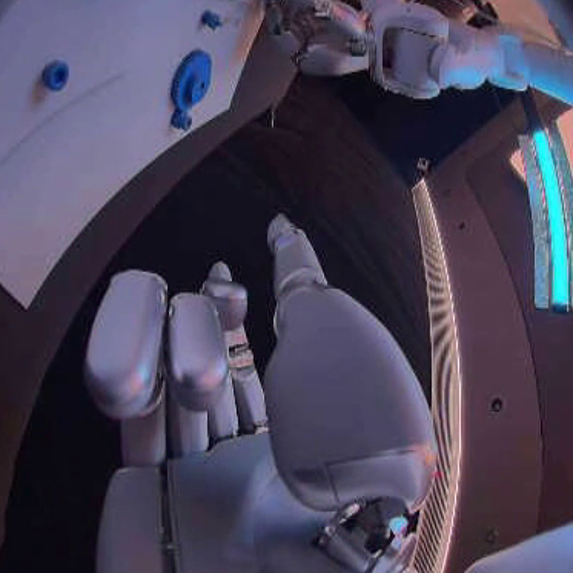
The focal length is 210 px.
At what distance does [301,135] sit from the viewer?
1.24m

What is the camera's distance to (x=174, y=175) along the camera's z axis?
314 millimetres

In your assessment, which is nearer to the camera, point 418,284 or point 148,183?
point 148,183

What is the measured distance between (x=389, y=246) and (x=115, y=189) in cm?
156.5

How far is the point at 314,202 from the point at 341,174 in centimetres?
46.6

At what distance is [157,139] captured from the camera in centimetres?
19.7

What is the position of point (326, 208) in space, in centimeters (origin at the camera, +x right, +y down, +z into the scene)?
(22.1, -34.7, 110.6)

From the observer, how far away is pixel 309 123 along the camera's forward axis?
1373 millimetres

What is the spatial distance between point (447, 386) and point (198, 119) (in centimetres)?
171.2

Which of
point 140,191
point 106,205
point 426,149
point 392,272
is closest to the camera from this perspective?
point 106,205

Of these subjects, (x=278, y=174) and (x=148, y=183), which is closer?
(x=148, y=183)

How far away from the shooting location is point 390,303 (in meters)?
1.19

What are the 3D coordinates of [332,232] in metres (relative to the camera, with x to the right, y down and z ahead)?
(0.242, -0.227, 1.064)

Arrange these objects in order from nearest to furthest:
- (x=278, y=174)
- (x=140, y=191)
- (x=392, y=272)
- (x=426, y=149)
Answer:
(x=140, y=191) → (x=278, y=174) → (x=392, y=272) → (x=426, y=149)

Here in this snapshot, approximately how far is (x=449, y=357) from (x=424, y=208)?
5.241 feet

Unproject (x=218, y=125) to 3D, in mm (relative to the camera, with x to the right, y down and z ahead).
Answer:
(-130, -263, 359)

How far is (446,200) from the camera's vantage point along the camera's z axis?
2.01 m

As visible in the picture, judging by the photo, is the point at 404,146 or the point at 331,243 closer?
the point at 331,243

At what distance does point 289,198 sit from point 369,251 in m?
0.58

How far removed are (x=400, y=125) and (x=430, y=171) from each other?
0.70 m

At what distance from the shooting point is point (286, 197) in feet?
3.13

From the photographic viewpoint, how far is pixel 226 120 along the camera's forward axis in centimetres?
37.6

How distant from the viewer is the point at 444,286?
1.54 meters
